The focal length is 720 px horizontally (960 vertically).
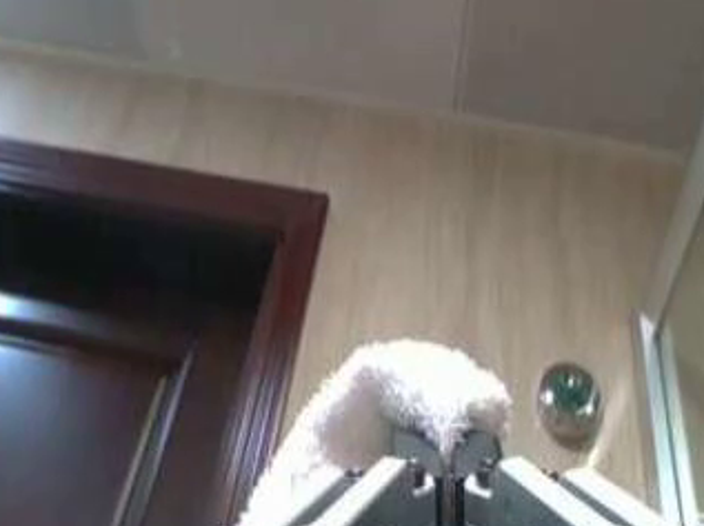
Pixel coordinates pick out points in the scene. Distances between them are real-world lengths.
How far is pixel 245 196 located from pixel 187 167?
0.14 m

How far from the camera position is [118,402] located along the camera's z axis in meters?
1.16

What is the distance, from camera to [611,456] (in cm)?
100.8

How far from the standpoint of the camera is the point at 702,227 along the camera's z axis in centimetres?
97.5

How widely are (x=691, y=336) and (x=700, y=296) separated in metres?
0.05

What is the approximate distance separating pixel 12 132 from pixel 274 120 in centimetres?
46.8

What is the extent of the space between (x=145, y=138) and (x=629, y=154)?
91.3cm

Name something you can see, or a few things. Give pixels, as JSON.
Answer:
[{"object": "white towel", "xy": [391, 405]}]

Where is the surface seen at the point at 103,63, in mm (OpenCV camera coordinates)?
(-487, -299, 1459)

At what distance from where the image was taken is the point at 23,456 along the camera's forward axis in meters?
1.11

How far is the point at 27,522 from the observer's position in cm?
105.8

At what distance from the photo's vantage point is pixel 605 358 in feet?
3.60

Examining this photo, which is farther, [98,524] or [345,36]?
[345,36]

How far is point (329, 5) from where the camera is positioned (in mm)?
1307

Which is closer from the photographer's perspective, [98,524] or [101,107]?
[98,524]

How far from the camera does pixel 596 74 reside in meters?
1.29

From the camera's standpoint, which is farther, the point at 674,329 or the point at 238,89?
the point at 238,89

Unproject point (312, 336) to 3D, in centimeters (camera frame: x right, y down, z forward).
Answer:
(-5.6, 8.1, 111.1)
